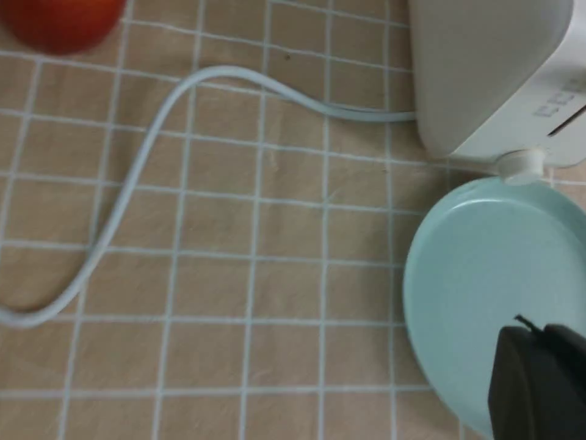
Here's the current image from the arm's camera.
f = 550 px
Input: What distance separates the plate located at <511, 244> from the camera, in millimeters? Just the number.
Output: 417
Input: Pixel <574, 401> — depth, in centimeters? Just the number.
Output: 8.6
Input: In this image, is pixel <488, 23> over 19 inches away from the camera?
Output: no
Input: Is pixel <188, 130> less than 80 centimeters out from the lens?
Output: yes
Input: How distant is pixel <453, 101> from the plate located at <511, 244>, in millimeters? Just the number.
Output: 131
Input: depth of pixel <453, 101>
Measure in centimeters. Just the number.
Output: 35.5
